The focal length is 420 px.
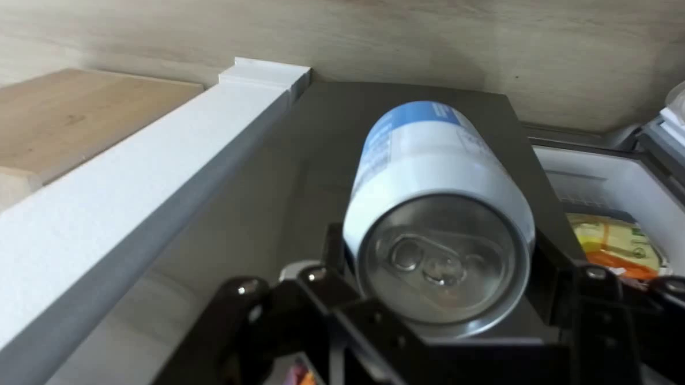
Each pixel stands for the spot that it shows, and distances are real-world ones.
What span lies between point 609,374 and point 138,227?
2.061ft

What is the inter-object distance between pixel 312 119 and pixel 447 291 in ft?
2.945

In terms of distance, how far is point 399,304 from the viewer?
148 millimetres

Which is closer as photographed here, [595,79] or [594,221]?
[594,221]

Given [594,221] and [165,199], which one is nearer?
[165,199]

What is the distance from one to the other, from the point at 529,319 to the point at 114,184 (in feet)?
2.148

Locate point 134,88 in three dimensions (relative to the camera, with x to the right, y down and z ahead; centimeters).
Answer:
(-66.2, -33.1, 135.8)

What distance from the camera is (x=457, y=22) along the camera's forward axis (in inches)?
47.27

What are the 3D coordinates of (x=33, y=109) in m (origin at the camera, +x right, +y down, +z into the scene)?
(-0.830, -0.223, 1.151)

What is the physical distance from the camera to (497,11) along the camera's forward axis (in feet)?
3.826

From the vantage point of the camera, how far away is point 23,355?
429 millimetres

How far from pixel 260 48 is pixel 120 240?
0.937m

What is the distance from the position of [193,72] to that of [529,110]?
1089 millimetres

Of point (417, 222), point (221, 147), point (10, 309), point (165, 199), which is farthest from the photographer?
point (221, 147)

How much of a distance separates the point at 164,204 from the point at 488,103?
88.0 centimetres

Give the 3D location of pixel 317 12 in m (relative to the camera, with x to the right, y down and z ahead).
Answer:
(-0.072, -0.534, 1.265)

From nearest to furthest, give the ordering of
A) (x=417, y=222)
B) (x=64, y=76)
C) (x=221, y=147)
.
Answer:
(x=417, y=222) → (x=221, y=147) → (x=64, y=76)

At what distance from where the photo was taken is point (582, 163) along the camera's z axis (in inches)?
47.69

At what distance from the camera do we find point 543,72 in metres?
1.222

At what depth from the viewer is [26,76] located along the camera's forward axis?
1577 millimetres

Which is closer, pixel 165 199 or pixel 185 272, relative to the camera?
pixel 185 272

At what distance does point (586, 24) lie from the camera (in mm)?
1140

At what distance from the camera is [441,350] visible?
8.9 centimetres
